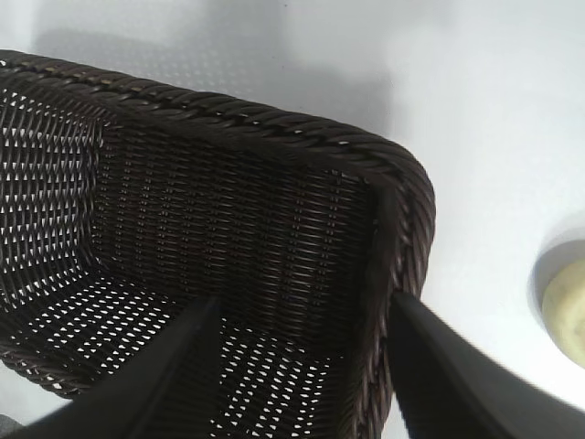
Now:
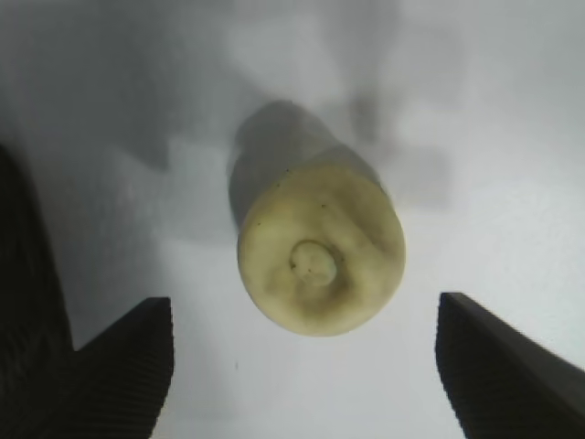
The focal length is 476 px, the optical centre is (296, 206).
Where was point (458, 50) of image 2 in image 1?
out of view
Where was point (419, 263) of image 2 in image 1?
out of view
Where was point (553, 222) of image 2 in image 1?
out of view
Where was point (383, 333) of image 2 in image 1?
out of view
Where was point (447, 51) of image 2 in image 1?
out of view
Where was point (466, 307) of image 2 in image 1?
on the gripper
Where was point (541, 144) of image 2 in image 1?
out of view
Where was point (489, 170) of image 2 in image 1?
out of view
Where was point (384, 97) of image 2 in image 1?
out of view
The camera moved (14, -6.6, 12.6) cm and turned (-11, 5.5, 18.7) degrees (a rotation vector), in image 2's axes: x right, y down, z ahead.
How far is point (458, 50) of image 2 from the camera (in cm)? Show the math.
Same point in image 1: out of view, so can't triangulate
Estimated depth ≈ 15.5 cm
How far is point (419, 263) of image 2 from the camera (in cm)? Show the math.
Same point in image 1: out of view, so can't triangulate
Estimated depth ≈ 18.5 cm
